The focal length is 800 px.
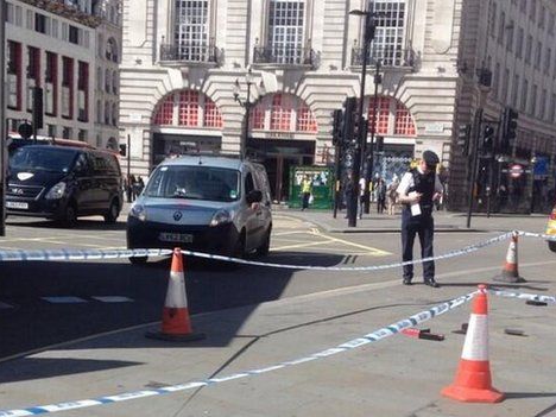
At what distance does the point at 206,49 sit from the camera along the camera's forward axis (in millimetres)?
45829

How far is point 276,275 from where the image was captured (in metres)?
12.0

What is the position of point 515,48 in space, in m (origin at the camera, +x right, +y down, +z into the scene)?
(16.39, -11.09, 55.23)

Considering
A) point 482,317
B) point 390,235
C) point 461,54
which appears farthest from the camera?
point 461,54

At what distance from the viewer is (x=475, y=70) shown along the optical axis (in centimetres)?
4652

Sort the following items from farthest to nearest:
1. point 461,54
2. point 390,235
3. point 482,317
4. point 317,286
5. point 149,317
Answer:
point 461,54 > point 390,235 > point 317,286 > point 149,317 > point 482,317

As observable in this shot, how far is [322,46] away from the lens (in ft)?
147

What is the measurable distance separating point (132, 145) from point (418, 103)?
16798mm

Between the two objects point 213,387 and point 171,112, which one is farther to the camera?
point 171,112

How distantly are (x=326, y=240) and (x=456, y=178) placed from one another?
27.2 m

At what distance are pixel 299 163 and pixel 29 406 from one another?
4076 centimetres

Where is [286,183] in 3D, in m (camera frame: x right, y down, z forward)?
(0.51, -1.42, 45.45)

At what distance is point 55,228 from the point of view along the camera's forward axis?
17.9 m

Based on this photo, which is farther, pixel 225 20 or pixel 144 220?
pixel 225 20

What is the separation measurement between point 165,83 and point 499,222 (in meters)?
21.8

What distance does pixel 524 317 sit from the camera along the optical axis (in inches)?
349

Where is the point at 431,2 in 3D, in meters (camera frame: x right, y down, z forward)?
(8.43, -11.27, 43.73)

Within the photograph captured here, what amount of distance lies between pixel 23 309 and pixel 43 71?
64.7m

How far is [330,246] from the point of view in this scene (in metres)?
18.0

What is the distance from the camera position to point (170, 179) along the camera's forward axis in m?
12.7

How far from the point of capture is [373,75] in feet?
144

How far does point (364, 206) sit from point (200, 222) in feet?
79.2

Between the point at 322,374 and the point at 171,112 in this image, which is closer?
the point at 322,374
